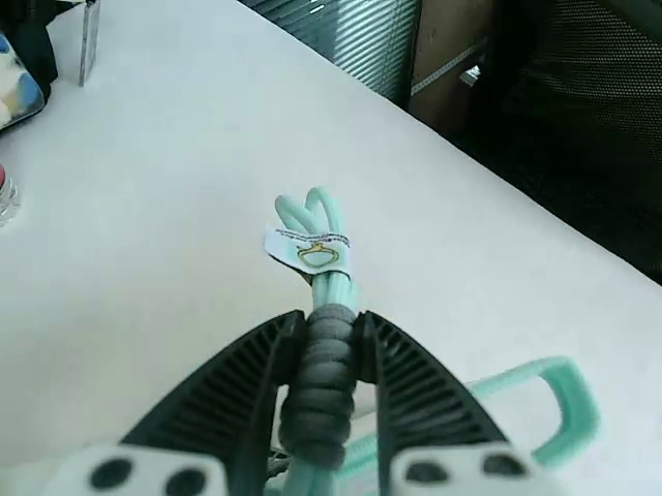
Find the distance between the paper tag @ (311, 251) and the camera. Measure in cm.
15 cm

How far off is the surface at (46, 56) from the paper tag @ (311, 251), in cm?
47 cm

Find out if the surface at (566, 326) is farther than 22 cm from the camera
Answer yes or no.
Yes

What's the additional depth of the surface at (46, 56) compared with the surface at (222, 465), in cm?
39 cm

Does the surface at (185, 62) sit beyond the 35 cm mark from the camera? Answer yes or no.
Yes

The surface at (131, 196) is how far from the camera, in cm?
43 cm

how far away is the surface at (217, 202) from the camera in this shot
Measure in cm.
43 cm

how far away is the surface at (464, 229) from the surface at (217, 202)
Measure in cm.
24 cm

